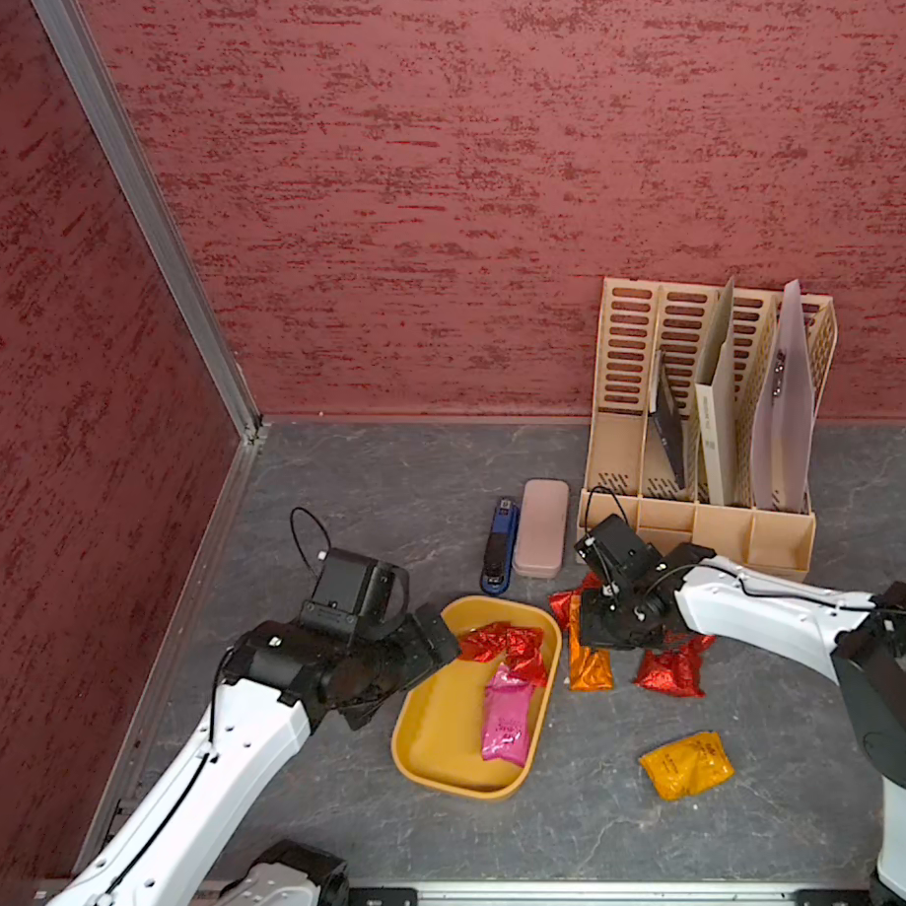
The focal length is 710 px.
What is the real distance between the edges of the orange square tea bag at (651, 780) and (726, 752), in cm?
9.5
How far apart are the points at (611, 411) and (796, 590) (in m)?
0.701
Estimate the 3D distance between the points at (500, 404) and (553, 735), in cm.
59.2
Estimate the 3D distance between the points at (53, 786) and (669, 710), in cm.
71.9
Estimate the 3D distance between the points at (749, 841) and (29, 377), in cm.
94.0
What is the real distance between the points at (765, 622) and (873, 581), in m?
0.534
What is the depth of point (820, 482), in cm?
115.9
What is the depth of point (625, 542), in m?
0.757
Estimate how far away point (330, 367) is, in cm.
119.4
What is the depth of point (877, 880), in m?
0.665
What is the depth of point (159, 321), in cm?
100.5
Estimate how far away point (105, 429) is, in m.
0.880
